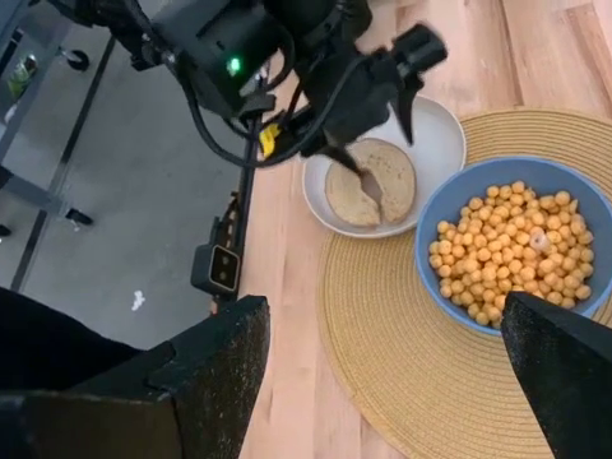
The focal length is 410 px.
Tell me the along-axis distance from the gripper's tips to the bowl @ (547, 176). Report lengths in m. Just the number.
Answer: 0.244
How much do the fingers need to go left or right to get in line with the bowl @ (547, 176) (m)? Just the number. Positive means left.
Answer: -0.153
